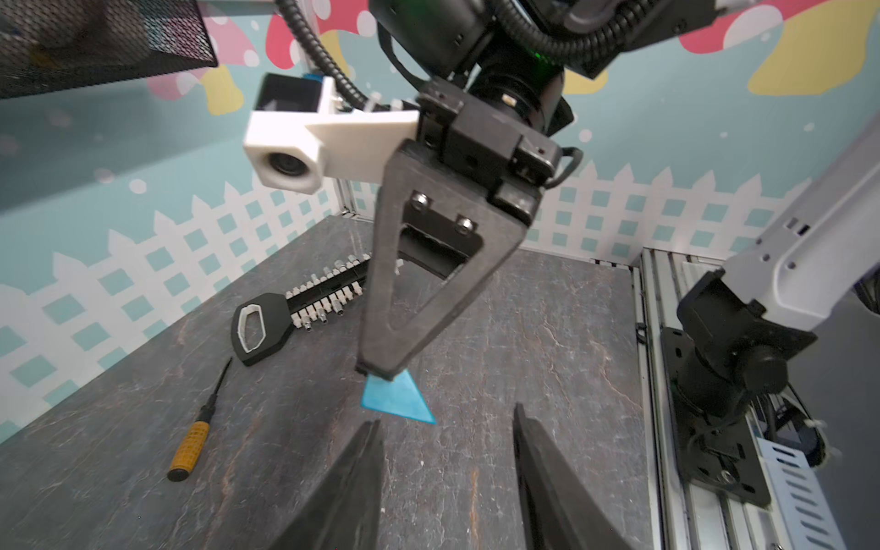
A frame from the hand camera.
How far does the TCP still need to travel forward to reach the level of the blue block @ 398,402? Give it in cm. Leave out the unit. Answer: 2.1
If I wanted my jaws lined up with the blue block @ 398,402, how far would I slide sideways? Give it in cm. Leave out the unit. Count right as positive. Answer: -1.8
